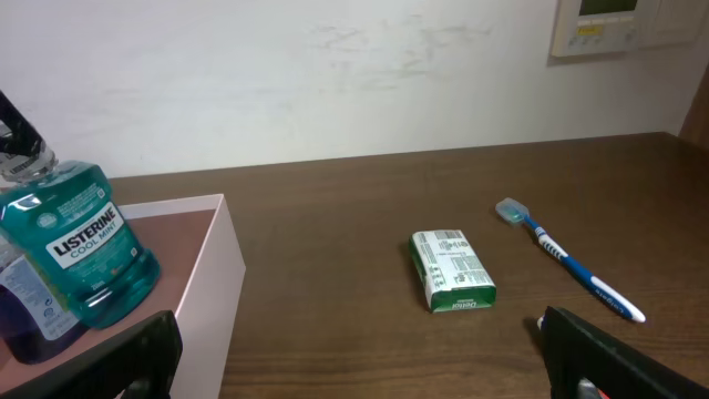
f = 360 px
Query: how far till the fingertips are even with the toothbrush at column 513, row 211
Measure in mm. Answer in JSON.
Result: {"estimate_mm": 305}
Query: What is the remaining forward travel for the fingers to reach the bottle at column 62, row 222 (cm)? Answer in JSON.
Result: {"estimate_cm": 15.5}
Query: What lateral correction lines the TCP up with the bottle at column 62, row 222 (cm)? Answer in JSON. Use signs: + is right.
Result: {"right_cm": -21.1}
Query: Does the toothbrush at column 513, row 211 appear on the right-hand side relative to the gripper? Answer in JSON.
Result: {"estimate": true}
